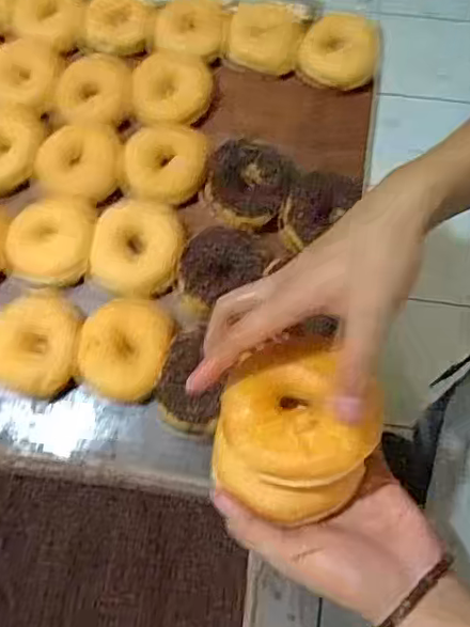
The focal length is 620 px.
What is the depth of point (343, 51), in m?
0.716
